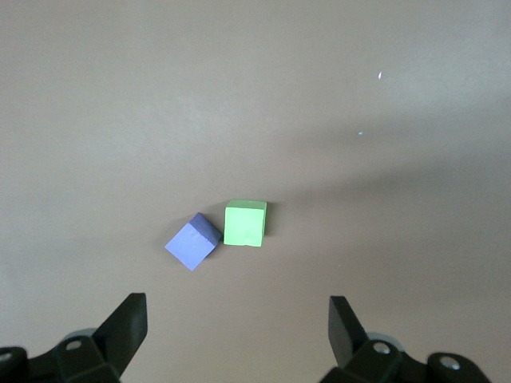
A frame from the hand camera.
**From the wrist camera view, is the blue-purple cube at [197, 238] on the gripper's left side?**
Yep

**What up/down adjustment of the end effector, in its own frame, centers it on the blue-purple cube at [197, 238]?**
1.4 inches down

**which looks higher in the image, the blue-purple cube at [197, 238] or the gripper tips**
The blue-purple cube at [197, 238]

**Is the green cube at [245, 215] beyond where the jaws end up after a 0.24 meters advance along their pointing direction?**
Yep

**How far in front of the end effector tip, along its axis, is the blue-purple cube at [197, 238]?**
12.8 inches

